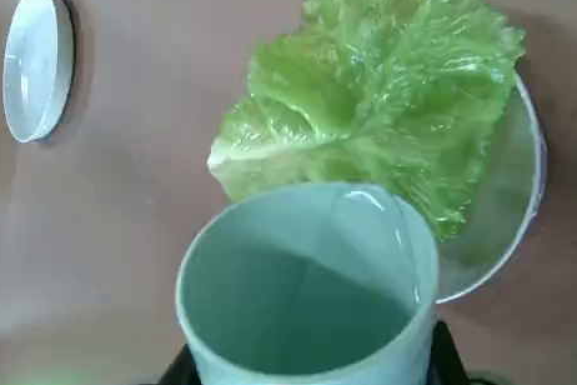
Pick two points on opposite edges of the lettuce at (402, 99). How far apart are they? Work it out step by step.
Physical size ≈ 10.5 cm
Edges: (255, 50), (492, 130)
Apparent size = √((492 - 255)² + (130 - 50)²) = 250 px
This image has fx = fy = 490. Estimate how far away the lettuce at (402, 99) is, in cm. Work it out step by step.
Distance = focal length · physical size / apparent size = 490 · 10.5 / 250 = 20.6 cm
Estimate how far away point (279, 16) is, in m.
0.32
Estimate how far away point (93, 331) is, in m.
0.48
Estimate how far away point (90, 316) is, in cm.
48.8
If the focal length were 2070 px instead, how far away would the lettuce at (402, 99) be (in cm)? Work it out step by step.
Distance = focal length · physical size / apparent size = 2070 · 10.5 / 250 = 86.9 cm
